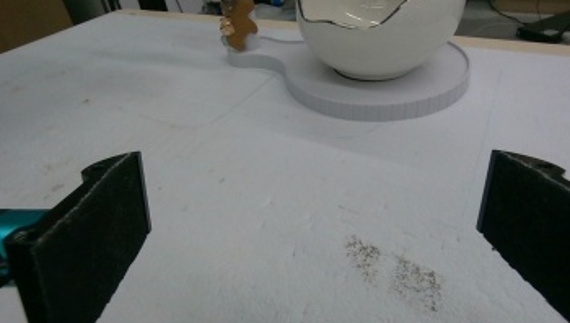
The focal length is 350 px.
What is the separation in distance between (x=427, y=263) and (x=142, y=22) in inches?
23.30

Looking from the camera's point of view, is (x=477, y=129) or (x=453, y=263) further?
(x=477, y=129)

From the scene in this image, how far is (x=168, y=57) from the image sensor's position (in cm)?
44.4

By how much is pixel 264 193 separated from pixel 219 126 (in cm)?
9.7

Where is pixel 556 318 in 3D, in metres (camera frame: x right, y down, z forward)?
(0.117, 0.068, 0.157)

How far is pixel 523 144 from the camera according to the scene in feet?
0.81

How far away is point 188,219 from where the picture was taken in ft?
0.73

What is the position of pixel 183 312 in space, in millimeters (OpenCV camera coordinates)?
(-50, 74, 174)

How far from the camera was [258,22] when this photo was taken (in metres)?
0.58

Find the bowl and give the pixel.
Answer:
(381,18)

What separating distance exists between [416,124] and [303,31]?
0.12m

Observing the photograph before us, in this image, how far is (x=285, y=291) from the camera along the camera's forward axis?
0.18 m

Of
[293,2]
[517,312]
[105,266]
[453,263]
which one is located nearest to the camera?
[105,266]

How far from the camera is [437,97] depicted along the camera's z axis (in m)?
0.28

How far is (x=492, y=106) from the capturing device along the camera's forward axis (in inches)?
11.23

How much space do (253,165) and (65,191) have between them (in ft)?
0.46

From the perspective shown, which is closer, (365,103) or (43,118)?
(365,103)

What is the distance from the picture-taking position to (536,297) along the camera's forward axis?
0.16 m
